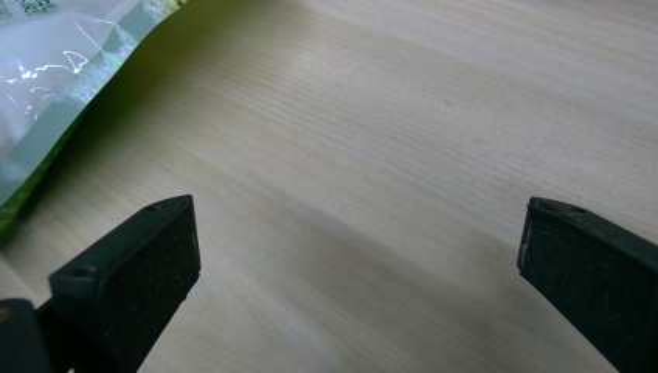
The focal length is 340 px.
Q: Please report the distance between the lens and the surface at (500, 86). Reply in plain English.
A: The surface at (500, 86) is at a depth of 0.122 m.
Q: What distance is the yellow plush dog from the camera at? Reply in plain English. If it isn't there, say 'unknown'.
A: unknown
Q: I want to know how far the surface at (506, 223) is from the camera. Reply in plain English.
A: Measured from the camera, the surface at (506, 223) is 0.112 m away.
